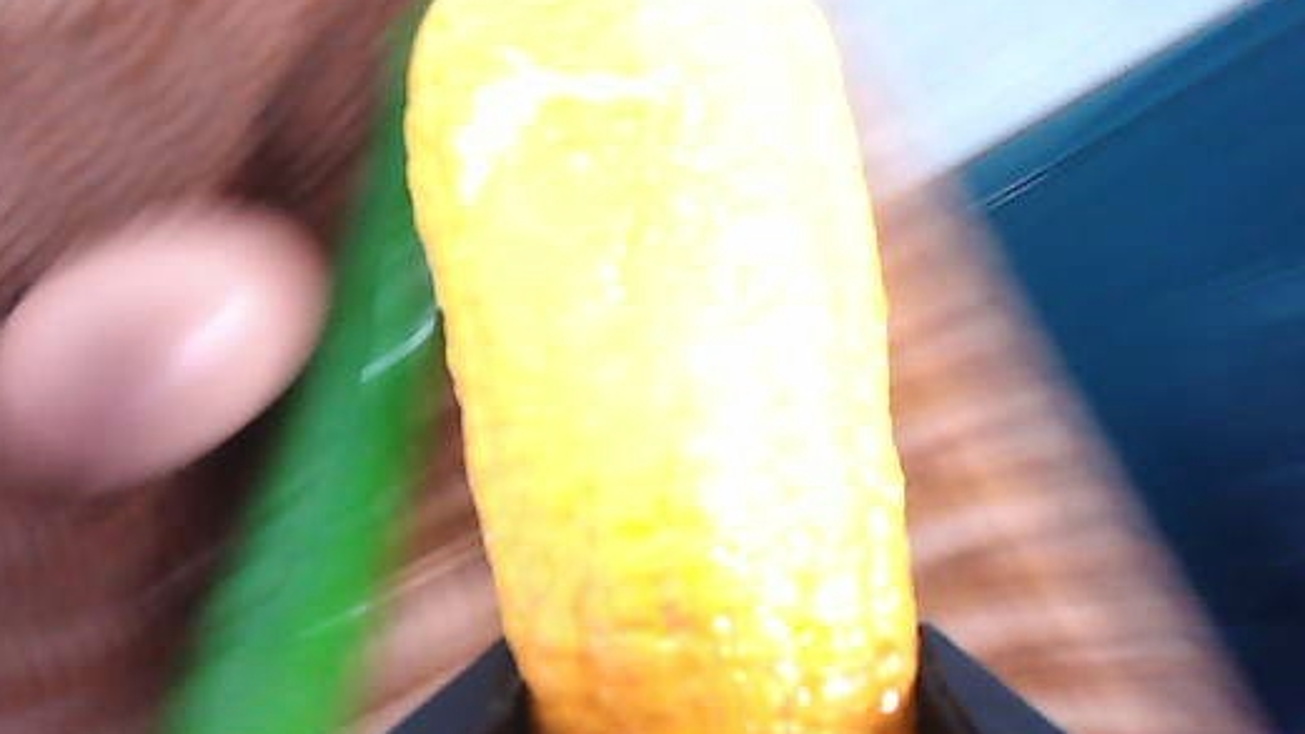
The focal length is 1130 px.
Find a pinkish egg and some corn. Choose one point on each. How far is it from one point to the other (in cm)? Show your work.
Pinkish egg: at (164, 334), depth ≈ 21.7 cm
Corn: at (642, 196), depth ≈ 9.3 cm
Offset in the image plane ≈ 10.0 cm
Depth offset = 21.7 - 9.3 = 12.4 cm
Straight-line distance = √(offset in the image plane² + depth offset²) = √(10.0² + 12.4²) = 15.9 cm
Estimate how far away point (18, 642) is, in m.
0.202
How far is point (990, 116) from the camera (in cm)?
31.2
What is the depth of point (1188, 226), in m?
0.309
